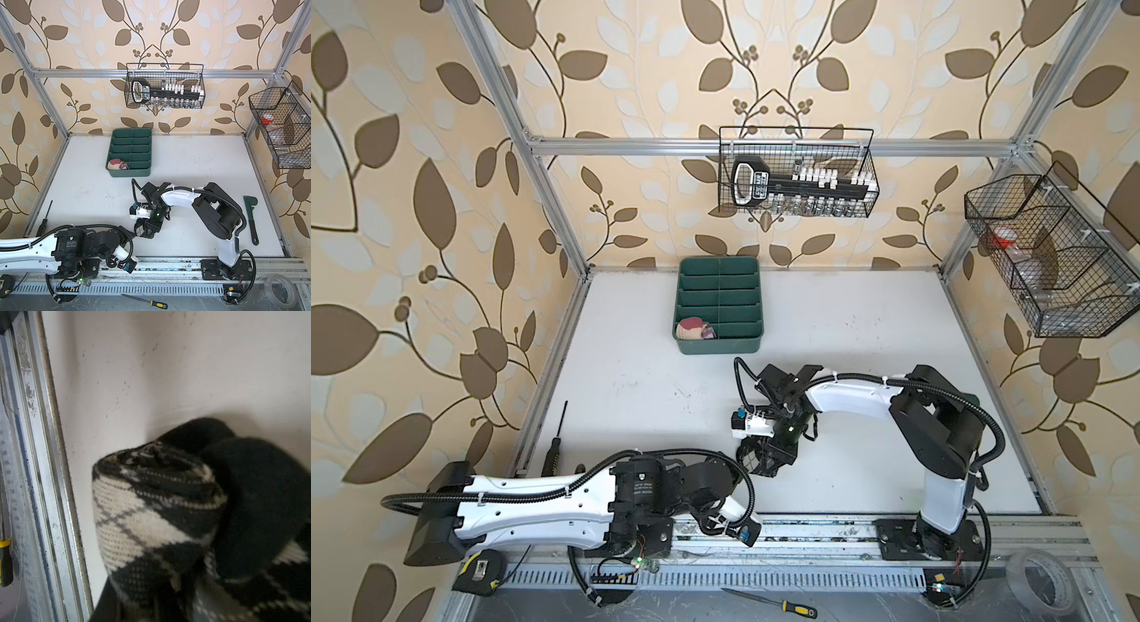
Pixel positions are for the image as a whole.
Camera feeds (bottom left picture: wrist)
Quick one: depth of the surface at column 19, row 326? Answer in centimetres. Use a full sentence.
The camera is separated from the surface at column 19, row 326 by 14.6 cm.
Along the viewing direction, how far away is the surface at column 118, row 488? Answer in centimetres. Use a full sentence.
The distance from the camera to the surface at column 118, row 488 is 6.3 cm.
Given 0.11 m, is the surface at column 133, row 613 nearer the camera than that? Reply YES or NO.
YES
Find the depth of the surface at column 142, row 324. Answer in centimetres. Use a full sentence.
The range from the camera to the surface at column 142, row 324 is 9.2 cm.
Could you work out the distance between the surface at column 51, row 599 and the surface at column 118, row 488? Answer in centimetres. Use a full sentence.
The vector from the surface at column 51, row 599 to the surface at column 118, row 488 has a length of 21.0 cm.
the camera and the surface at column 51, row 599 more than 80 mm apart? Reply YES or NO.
YES
